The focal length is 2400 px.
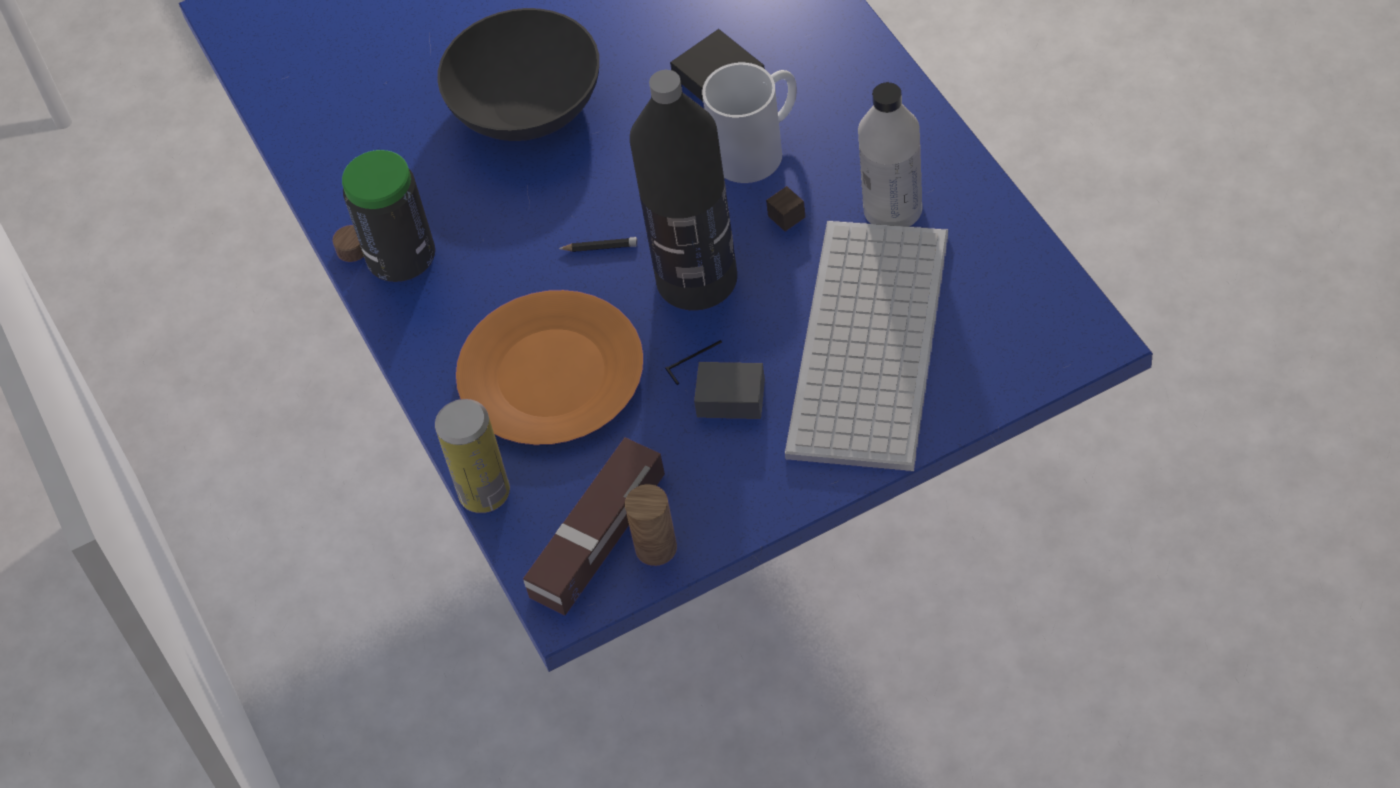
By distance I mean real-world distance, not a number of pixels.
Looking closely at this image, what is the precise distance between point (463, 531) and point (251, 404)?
41.0 cm

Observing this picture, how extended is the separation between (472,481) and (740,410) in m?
0.285

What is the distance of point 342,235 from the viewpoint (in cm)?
261.7

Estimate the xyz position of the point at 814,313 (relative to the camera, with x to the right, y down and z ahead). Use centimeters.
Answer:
(12.0, -8.4, 250.3)

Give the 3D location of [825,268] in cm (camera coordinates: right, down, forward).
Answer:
(13.3, -13.3, 253.6)

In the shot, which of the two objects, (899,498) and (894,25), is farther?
(894,25)

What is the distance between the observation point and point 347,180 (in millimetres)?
2504

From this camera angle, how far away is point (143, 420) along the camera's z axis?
3553 mm

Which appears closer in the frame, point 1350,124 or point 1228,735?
point 1228,735

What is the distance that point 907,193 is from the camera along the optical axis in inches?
99.54

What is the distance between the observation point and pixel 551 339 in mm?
2530

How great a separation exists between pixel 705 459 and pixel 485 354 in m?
0.270

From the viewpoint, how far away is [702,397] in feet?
7.993

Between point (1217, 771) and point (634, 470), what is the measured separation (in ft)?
3.534

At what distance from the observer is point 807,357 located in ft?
8.110

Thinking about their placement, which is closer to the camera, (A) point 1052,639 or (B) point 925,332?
(B) point 925,332

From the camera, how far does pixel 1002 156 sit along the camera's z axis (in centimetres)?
367.9
